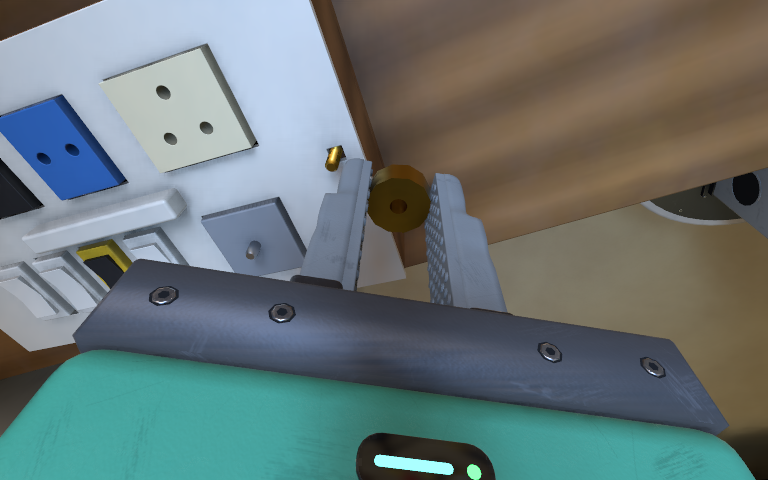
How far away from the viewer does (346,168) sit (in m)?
0.148

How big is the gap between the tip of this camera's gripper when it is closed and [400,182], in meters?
0.016

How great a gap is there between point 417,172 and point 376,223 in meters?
0.026

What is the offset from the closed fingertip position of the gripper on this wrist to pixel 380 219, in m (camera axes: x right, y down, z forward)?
(-0.008, 0.013, -0.006)

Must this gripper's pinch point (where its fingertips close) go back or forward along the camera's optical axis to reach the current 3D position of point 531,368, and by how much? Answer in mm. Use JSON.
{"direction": "back", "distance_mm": 91}

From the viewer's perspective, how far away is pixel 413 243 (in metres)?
0.288

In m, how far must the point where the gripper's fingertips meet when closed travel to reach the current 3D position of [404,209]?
0.012

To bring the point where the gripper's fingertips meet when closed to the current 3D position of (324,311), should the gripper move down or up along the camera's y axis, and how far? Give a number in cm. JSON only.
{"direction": "down", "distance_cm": 3.4}

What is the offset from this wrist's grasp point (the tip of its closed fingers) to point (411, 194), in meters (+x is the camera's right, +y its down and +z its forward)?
(0.004, 0.004, -0.013)

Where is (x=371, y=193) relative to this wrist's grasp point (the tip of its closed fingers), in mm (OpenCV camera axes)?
(-11, 4, -13)

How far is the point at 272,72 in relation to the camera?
0.169m

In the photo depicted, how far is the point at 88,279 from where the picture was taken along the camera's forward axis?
0.244m

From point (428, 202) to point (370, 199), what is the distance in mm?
22

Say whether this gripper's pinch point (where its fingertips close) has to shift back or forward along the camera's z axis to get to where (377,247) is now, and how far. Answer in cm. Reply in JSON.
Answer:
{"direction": "forward", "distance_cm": 6.0}

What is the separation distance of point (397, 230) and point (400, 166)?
25 millimetres

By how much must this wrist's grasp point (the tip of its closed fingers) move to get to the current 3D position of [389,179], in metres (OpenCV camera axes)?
(-0.004, -0.001, -0.017)

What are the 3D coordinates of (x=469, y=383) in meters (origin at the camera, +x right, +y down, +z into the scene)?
(0.014, 0.024, 0.067)

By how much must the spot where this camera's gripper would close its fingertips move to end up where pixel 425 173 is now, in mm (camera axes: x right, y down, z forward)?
(20, -21, 91)

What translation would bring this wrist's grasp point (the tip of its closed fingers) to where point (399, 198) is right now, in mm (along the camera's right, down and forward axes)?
(0, 5, -12)

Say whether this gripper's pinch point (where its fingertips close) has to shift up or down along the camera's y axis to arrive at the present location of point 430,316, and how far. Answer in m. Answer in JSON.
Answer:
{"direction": "down", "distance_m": 0.036}
